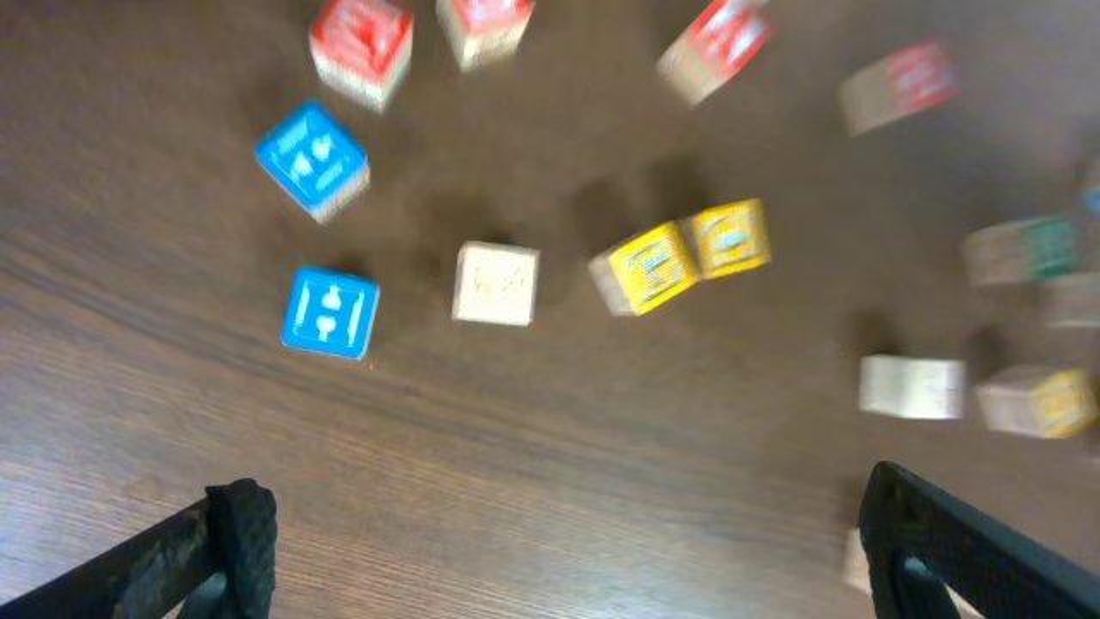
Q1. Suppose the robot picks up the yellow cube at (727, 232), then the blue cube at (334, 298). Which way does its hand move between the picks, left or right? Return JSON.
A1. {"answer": "left"}

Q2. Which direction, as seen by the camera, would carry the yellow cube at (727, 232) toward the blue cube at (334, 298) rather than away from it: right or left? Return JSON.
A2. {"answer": "left"}

